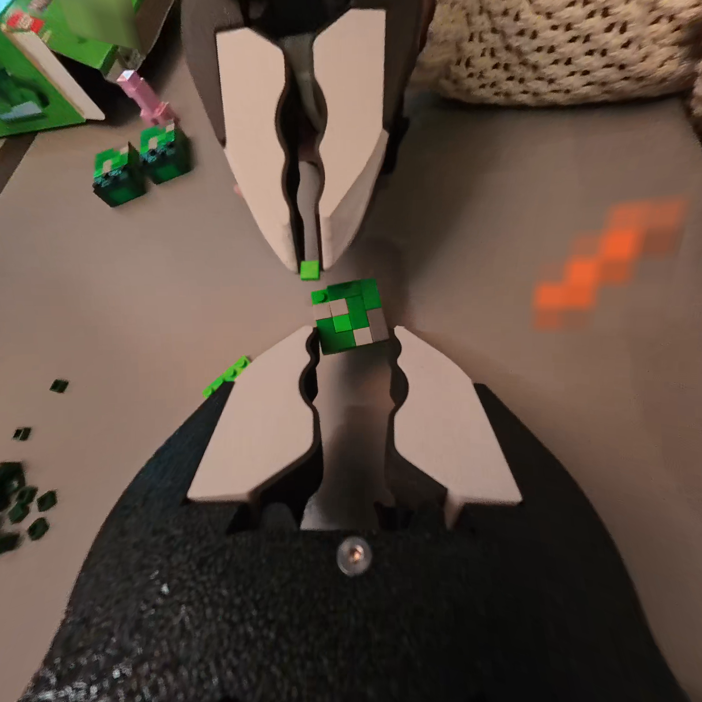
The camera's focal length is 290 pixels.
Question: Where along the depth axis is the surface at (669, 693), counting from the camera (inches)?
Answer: approximately 1.6 inches

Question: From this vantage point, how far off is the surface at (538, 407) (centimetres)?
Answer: approximately 13.5 centimetres

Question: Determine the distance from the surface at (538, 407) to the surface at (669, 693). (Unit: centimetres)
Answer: approximately 10.7 centimetres

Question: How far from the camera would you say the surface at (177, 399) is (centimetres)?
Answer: approximately 17.6 centimetres

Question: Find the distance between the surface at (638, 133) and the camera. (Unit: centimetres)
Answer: approximately 17.4 centimetres

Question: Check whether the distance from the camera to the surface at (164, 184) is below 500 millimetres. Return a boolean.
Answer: true

